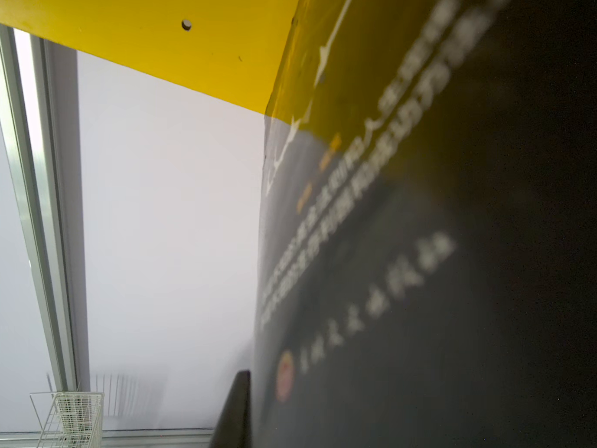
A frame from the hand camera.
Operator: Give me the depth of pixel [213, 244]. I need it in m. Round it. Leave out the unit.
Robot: 0.38
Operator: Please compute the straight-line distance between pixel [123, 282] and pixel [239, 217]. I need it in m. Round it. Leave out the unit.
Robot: 0.20
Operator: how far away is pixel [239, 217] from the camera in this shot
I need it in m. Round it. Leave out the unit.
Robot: 0.36
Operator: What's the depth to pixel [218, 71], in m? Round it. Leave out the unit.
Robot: 0.19
